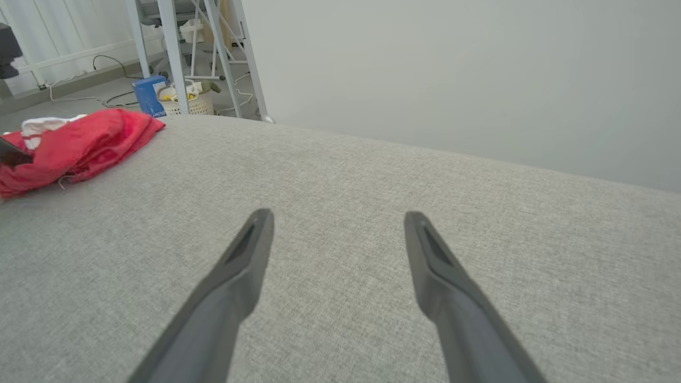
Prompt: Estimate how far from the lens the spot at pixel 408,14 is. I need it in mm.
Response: Around 484 millimetres

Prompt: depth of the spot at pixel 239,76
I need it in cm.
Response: Around 221.8 centimetres

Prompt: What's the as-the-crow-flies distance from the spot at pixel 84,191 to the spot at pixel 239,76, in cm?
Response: Around 210.7 centimetres

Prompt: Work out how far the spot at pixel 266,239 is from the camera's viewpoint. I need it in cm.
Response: Around 9.7 centimetres

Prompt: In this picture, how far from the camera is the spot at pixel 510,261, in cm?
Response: Around 18.9 centimetres

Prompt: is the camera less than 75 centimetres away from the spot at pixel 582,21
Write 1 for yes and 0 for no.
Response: 1

